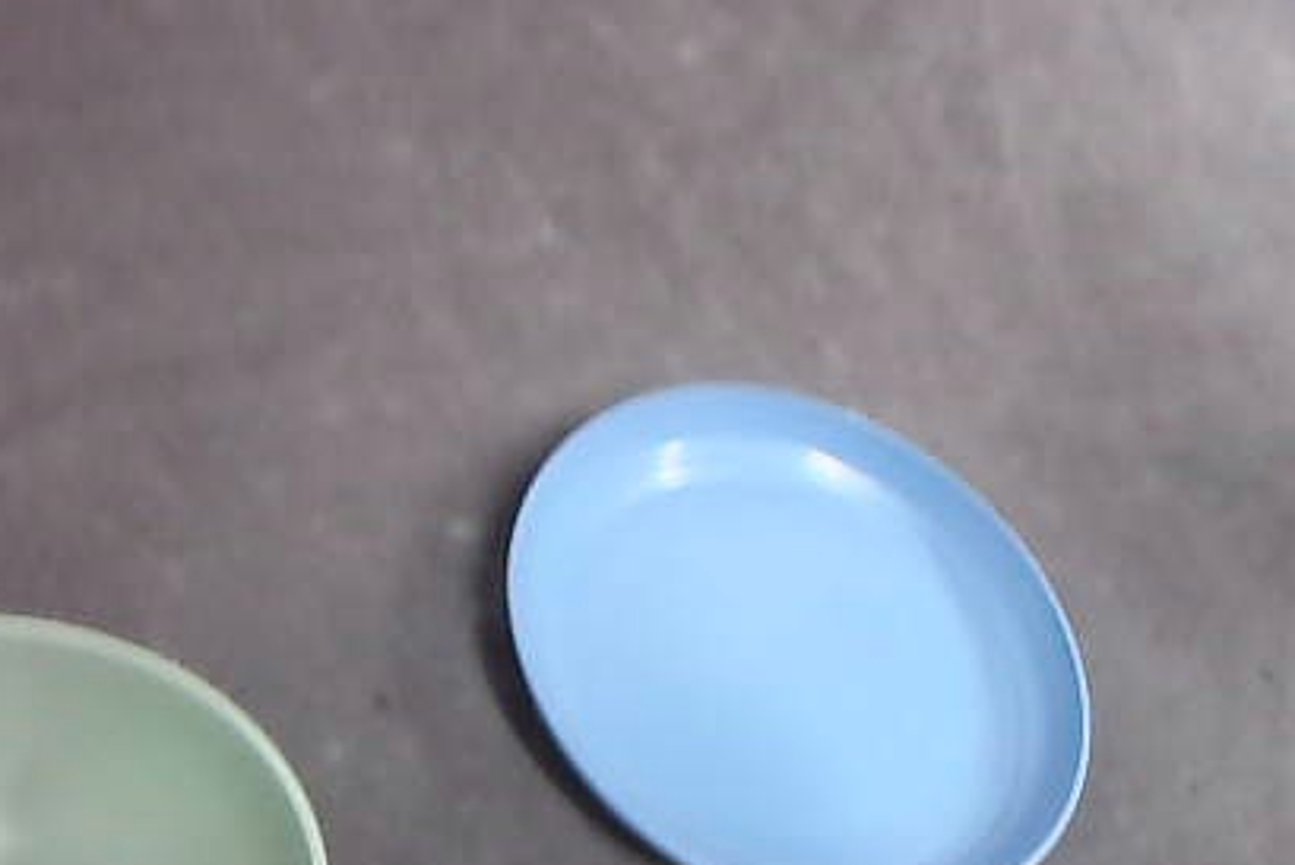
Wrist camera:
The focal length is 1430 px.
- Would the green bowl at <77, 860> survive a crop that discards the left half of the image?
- no
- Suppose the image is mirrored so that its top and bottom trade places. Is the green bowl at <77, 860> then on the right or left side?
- left
